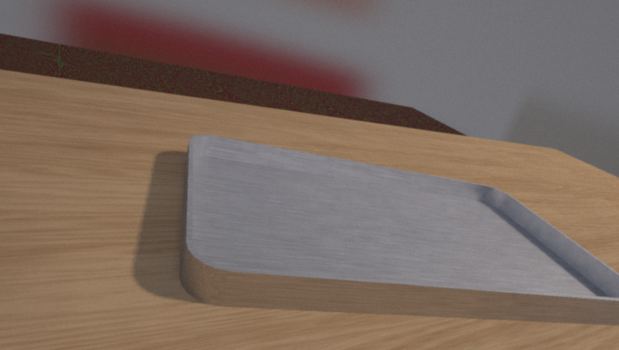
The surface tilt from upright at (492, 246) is 90 deg.
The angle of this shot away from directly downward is 68 deg.
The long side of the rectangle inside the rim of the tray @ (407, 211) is 12.9 inches.
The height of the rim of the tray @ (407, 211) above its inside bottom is 0.7 inches.
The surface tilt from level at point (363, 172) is 90 deg.
